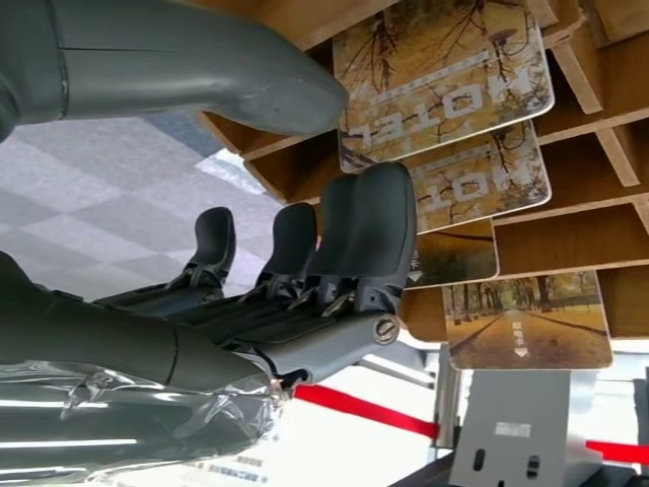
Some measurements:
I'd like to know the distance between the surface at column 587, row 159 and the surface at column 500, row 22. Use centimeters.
6.2cm.
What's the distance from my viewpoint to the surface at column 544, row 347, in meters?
0.190m.
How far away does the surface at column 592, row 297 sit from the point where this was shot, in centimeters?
18.3cm.
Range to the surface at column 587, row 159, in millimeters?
156mm.
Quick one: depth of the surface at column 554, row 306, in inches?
7.5in.
